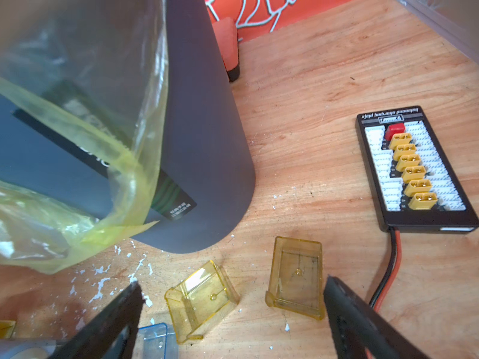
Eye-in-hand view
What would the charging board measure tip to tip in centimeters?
14.2cm
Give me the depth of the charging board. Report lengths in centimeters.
20.0cm
